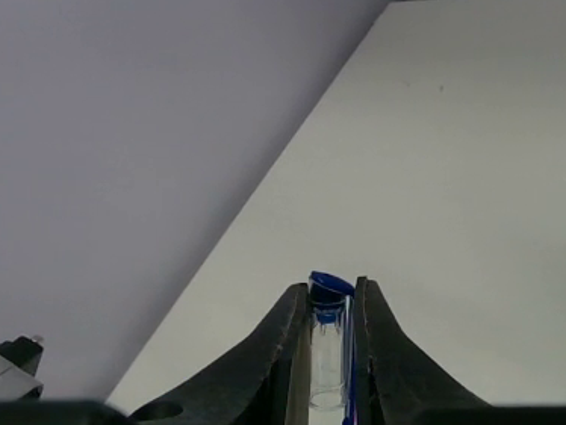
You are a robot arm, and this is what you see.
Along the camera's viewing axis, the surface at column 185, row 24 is 66 centimeters out.
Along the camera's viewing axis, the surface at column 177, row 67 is 67 centimeters out.
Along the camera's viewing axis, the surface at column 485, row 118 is 54 centimeters out.
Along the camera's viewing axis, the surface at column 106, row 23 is 62 centimeters out.
